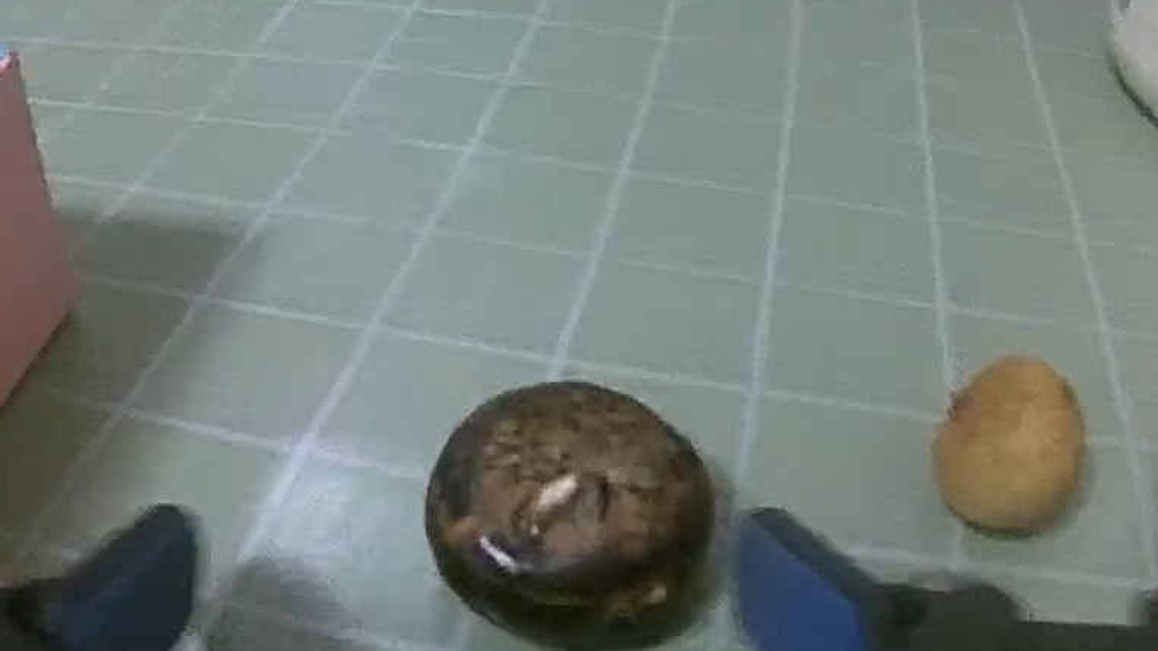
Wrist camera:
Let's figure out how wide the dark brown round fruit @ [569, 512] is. About 0.039 m.
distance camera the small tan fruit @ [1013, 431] About 0.149 m.
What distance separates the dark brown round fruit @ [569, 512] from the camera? About 0.142 m.
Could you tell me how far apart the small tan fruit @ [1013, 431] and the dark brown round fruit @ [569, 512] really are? About 0.067 m.
